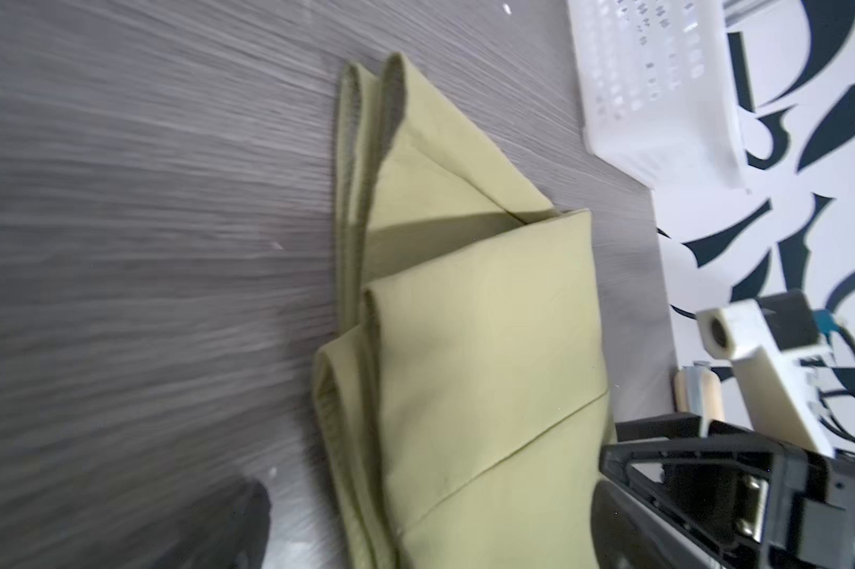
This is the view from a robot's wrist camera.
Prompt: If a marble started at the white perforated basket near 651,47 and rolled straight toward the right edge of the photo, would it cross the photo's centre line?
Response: no

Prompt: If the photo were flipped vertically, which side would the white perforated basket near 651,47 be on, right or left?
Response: right

